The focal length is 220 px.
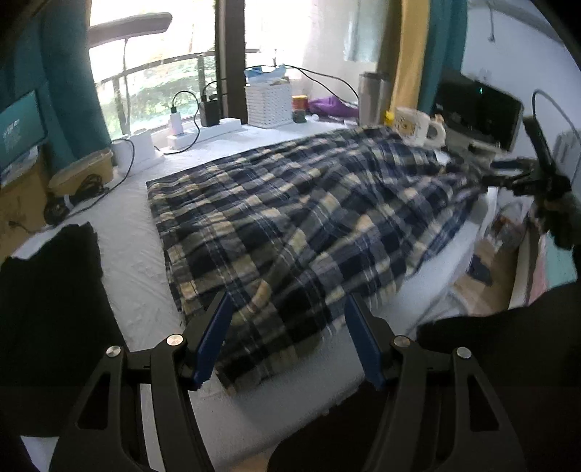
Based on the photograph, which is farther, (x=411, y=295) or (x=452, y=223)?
(x=452, y=223)

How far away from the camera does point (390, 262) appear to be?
165 mm

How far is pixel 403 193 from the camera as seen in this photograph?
234 millimetres

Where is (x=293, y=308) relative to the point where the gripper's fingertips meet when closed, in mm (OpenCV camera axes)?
(3, 8, 4)

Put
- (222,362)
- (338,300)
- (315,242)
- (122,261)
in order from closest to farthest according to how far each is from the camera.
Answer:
(222,362) → (338,300) → (315,242) → (122,261)

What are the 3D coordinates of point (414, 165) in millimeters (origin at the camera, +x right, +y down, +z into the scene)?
(192, -113, 291)

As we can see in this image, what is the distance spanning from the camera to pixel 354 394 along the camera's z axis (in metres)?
0.13

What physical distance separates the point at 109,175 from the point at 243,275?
0.41m

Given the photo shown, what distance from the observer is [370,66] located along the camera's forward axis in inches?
53.32

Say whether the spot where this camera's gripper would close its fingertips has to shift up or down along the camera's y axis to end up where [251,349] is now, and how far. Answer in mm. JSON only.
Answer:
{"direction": "down", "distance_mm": 30}

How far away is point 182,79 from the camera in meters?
1.47

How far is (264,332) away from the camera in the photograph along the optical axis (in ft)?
0.41

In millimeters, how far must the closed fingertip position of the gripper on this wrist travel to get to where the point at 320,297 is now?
23

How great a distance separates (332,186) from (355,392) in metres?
0.17

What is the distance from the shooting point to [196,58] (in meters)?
1.39

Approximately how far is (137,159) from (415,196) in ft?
1.64

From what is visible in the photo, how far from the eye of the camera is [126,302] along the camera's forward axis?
0.530 ft

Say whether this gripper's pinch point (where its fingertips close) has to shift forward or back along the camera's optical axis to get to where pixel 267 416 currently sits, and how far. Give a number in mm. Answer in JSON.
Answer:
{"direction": "back", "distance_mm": 21}

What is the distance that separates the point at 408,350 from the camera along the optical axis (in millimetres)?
67

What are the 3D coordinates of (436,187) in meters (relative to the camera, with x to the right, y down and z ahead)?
(0.182, -0.064, 0.227)

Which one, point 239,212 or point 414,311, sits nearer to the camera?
point 414,311

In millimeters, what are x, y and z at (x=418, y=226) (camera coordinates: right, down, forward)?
(146, -15, 221)

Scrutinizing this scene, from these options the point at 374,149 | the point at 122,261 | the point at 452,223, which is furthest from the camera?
the point at 374,149

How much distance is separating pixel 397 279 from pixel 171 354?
0.547ft

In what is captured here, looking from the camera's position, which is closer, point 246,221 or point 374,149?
point 246,221

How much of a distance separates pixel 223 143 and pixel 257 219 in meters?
0.33

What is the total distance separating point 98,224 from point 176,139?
28.3 cm
